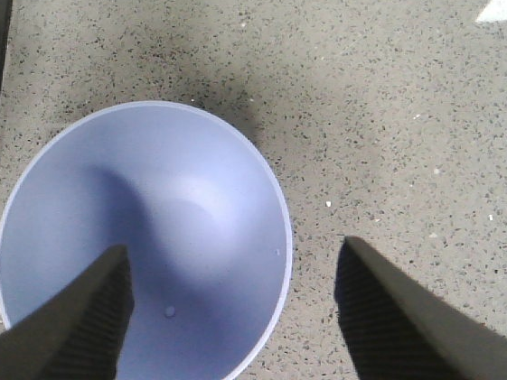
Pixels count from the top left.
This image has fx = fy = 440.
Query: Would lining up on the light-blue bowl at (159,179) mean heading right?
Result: no
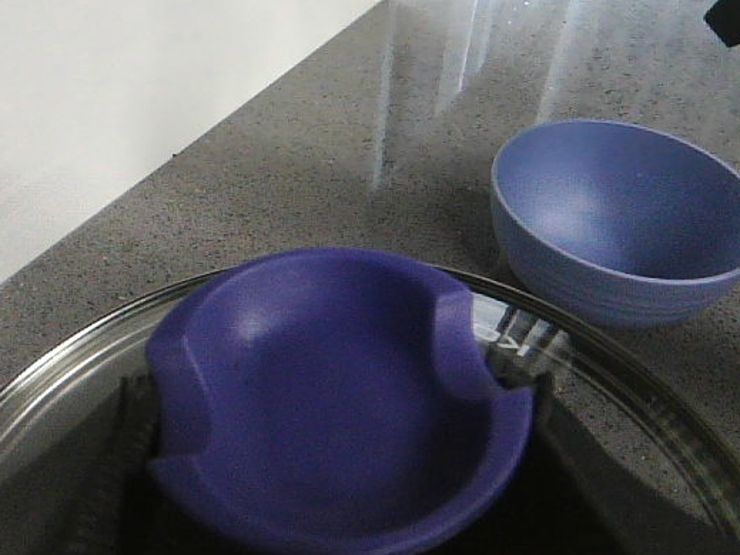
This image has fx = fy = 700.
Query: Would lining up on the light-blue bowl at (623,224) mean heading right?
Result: yes
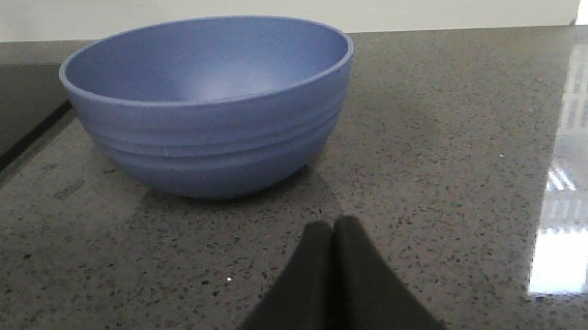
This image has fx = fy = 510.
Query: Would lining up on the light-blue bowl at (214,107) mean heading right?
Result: no
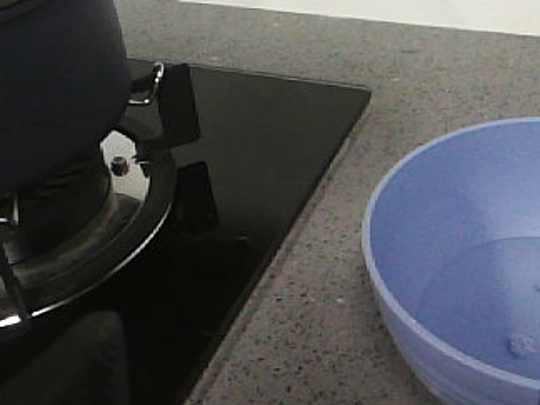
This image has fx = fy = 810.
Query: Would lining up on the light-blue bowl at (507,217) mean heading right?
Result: yes
